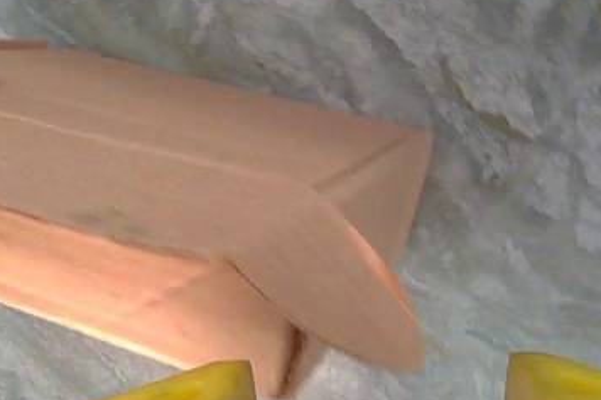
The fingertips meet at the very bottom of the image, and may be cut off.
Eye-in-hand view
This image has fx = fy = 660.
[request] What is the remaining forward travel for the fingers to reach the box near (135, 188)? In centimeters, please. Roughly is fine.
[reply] 3 cm
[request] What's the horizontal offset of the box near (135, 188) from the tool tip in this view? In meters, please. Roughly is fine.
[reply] 0.04 m to the left
